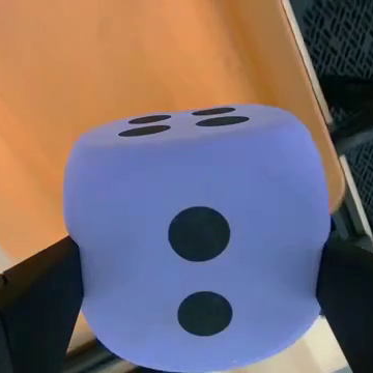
**What move do the gripper fingers need, in their own frame, to reach the purple die at (x=194, y=233)? Use a full sentence.**
The arm brings its fingertips to the purple die at (x=194, y=233) by translating the gripper 0.002 metres to the left, 0.013 metres up and 0.015 metres back.

